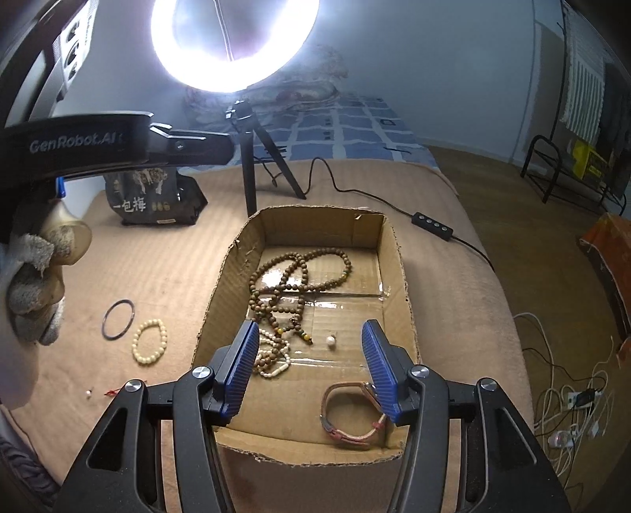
* **estimated depth of the point at (268,405):** 19 cm
* **estimated depth of the point at (161,195):** 36 cm
* **deeper of the point at (430,449) and the point at (414,293):** The point at (414,293)
